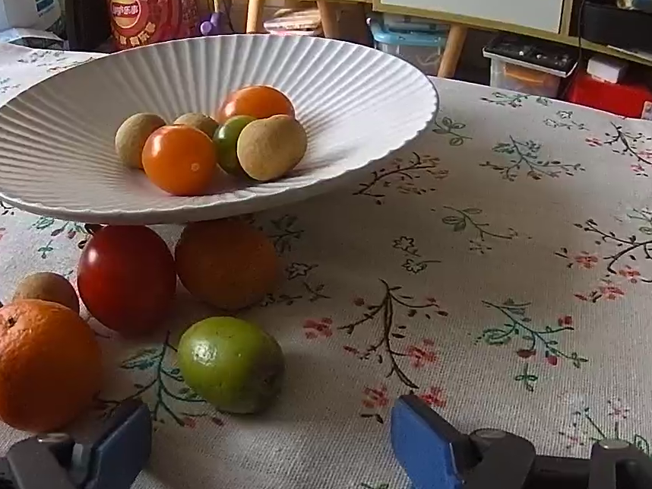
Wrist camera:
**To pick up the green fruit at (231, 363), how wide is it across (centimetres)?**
3.2 centimetres, roughly.

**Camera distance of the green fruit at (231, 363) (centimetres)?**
That's 15.4 centimetres.

